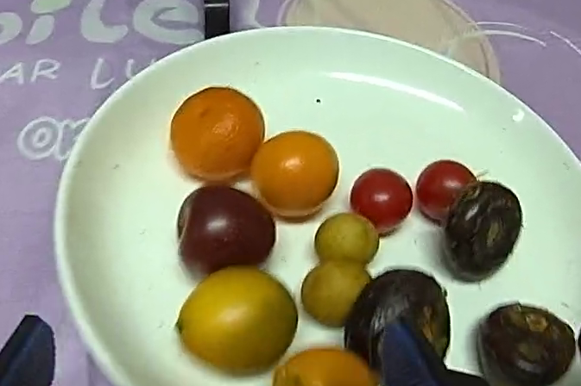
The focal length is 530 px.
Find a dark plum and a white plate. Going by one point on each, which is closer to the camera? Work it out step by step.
Dark plum: pixel (224, 226), depth ≈ 19.3 cm
White plate: pixel (388, 74), depth ≈ 29.4 cm
Comparison: 19.3 < 29.4
Closer: dark plum
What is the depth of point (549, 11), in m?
0.37
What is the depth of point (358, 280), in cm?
18.9
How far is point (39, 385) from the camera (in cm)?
10.2
